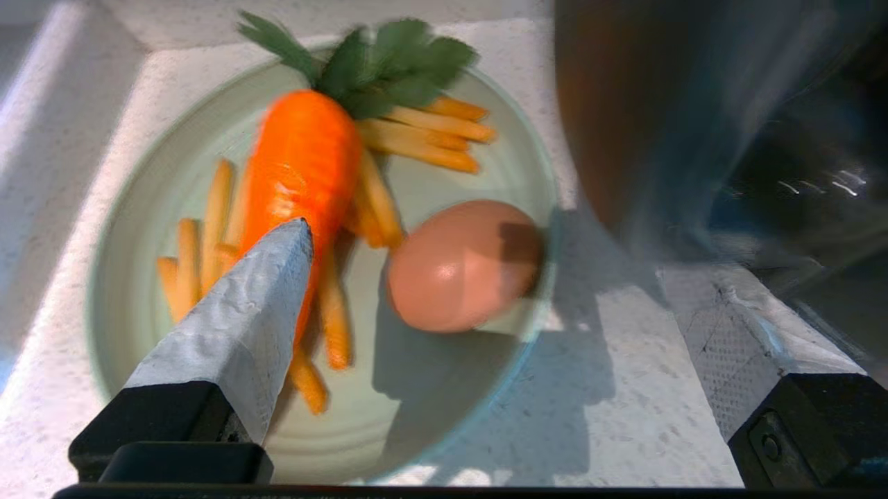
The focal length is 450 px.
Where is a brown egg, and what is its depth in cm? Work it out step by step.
Position in the image: (463, 267)
Endpoints: (401, 318), (526, 214)
Size in the image = √((526 - 401)² + (318 - 214)²) = 163 px
Real size ≈ 6.1 cm
Distance = focal length × real size / size in the image = 450 × 6.1 / 163 = 16.8 cm
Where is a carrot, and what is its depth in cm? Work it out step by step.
Position in the image: (448, 106)
Endpoints: (432, 103), (487, 114)
Size in the image = √((487 - 432)² + (114 - 103)²) = 56 px
Real size ≈ 2.8 cm
Distance = focal length × real size / size in the image = 450 × 2.8 / 56 = 22.5 cm
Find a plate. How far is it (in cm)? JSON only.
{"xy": [424, 380], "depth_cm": 18.1}
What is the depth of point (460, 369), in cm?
17.7
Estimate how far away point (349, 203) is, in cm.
20.9
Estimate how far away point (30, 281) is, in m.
0.23
